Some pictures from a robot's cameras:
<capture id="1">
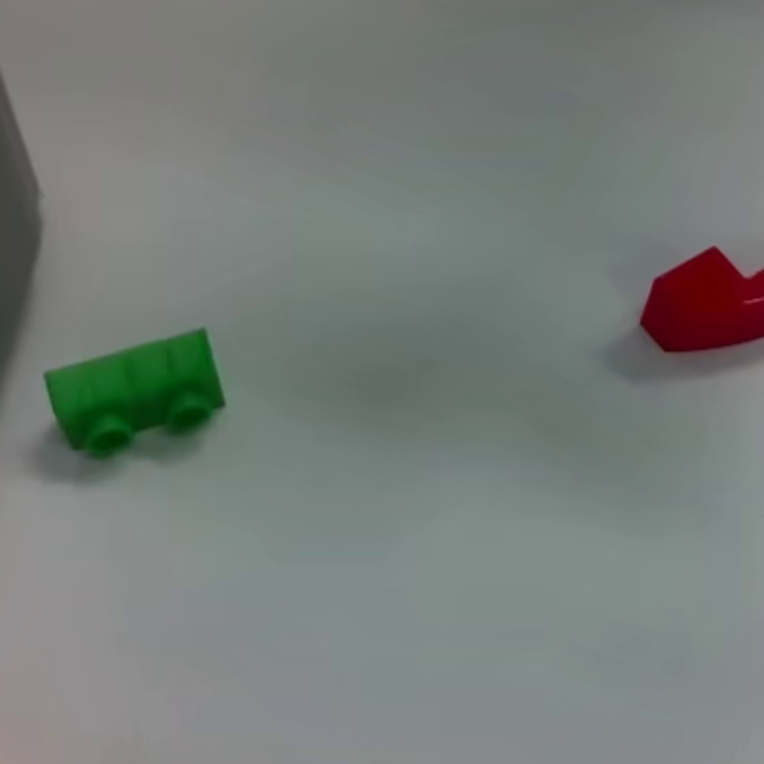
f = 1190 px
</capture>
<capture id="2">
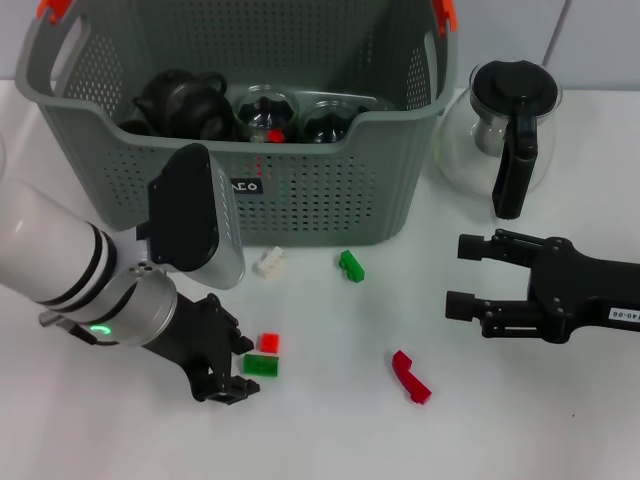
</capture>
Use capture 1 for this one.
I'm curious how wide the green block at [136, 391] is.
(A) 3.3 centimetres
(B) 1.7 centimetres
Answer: (B)
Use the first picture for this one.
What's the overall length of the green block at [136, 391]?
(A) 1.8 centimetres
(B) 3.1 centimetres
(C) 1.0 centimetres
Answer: (B)
